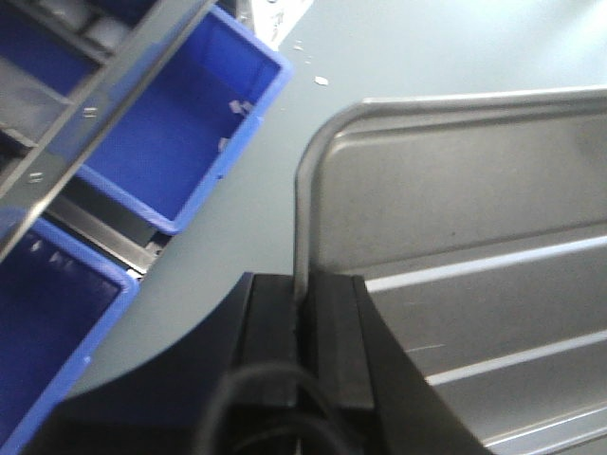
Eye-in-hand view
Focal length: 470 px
Prompt: Can you estimate how far the spot at (505, 245) is from the spot at (567, 94)? Answer in centimetres. A rough figure will do.
Response: Approximately 6 centimeters

Prompt: From the camera, how far is the spot at (206, 81)? Answer in centimetres. A rough figure will do.
Response: Approximately 100 centimeters

Prompt: closer one? the bin at (180, 123) / the spot at (549, 258)
Response: The spot at (549, 258)

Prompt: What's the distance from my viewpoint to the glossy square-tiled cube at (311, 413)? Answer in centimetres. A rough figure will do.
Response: I can't see the glossy square-tiled cube here.

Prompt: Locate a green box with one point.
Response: I can't find the green box in this picture.

Prompt: Give a pixel on any tray, and its distance along the optical axis in centimetres.
Response: (456, 209), 15 centimeters

